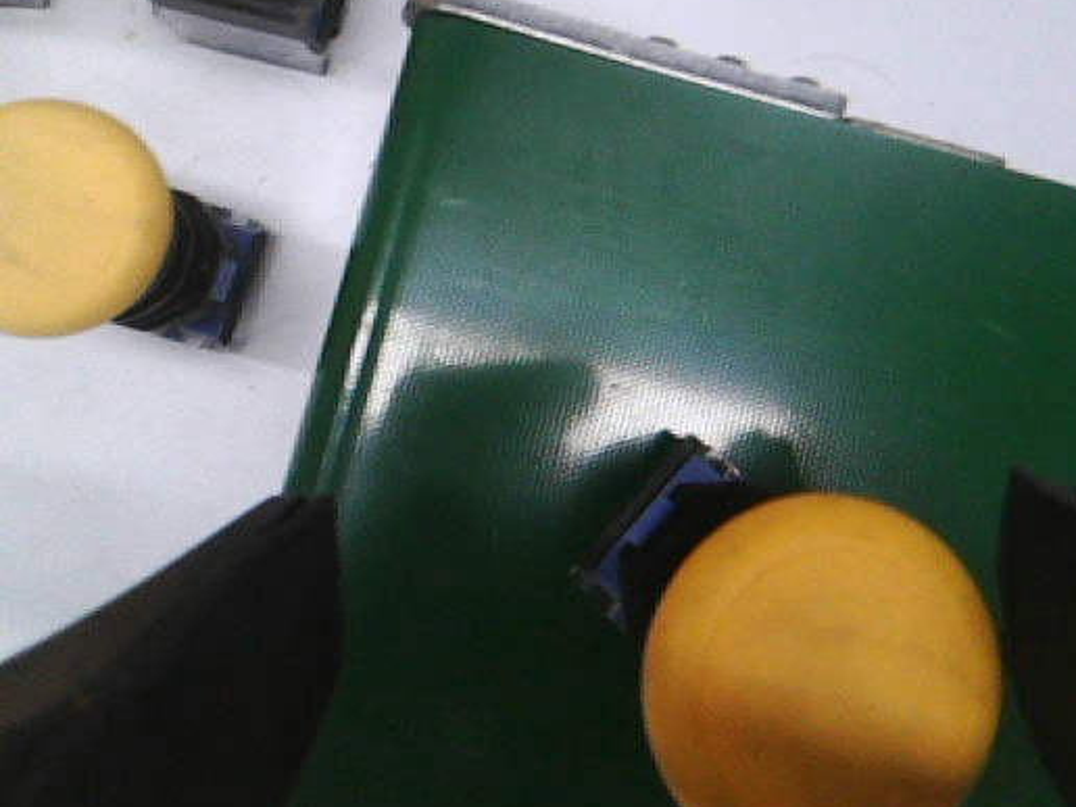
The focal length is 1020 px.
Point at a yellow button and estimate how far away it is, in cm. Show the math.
Pixel: (86, 197)
Edge pixels: (87, 107), (87, 326)
Span in pixels = 326 - 107 = 219 px
Actual span ≈ 3.5 cm
Distance from the camera = focal length × actual span / span in pixels = 1020 × 3.5 / 219 = 16.3 cm
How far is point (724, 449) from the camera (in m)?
0.18
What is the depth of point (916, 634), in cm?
10.8
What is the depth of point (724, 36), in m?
0.26
